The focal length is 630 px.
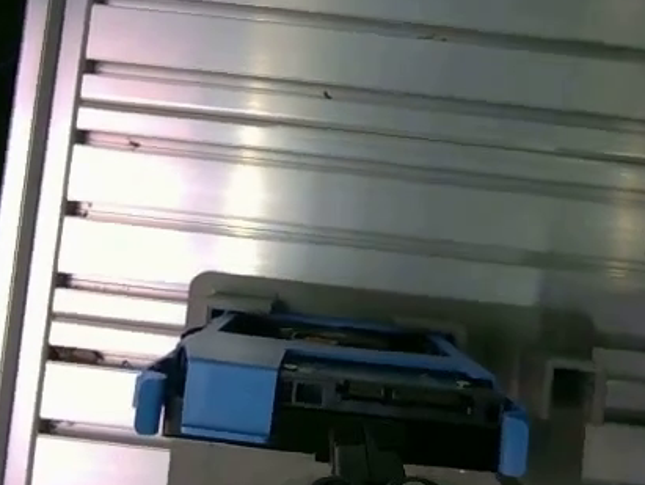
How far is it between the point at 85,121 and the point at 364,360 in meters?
0.223

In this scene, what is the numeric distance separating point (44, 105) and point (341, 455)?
0.945 ft

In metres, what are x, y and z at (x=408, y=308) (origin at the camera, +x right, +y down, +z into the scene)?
(0.047, 0.035, 0.338)

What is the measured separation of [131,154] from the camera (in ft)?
1.130

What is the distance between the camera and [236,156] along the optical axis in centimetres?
34.6

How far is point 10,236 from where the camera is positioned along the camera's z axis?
34.3 cm

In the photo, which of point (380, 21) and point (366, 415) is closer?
point (366, 415)

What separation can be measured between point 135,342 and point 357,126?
0.559 ft

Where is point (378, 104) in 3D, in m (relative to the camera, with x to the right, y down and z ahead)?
(0.032, -0.077, 0.344)

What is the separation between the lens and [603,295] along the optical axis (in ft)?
1.123

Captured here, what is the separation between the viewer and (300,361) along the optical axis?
205mm

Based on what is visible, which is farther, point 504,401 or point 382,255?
point 382,255

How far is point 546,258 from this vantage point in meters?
0.343

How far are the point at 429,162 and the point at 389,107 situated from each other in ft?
0.123

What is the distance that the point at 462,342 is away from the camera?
33.1 centimetres

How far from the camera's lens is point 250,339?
0.728ft

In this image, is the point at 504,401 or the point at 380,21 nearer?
the point at 504,401

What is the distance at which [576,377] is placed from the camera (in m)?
0.307

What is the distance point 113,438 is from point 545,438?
0.234 meters

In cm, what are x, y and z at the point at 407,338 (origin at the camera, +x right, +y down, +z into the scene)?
(4.1, 4.6, 30.2)

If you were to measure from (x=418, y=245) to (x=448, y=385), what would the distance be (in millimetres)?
155
